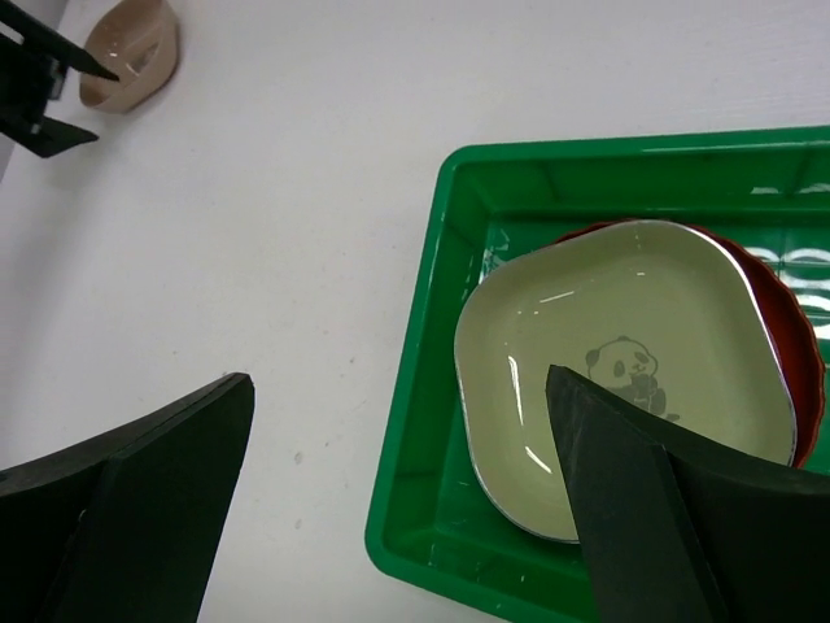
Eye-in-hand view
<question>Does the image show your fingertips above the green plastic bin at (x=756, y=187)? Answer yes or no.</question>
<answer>No.</answer>
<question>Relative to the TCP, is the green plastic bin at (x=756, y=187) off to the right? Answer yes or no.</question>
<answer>Yes</answer>
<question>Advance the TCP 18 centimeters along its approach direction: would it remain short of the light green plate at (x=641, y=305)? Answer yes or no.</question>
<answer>No</answer>
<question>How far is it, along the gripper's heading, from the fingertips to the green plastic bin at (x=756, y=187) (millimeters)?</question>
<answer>Estimated 135 millimeters.</answer>
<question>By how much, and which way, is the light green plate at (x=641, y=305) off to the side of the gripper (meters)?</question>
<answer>I'd say 0.120 meters to the right.</answer>
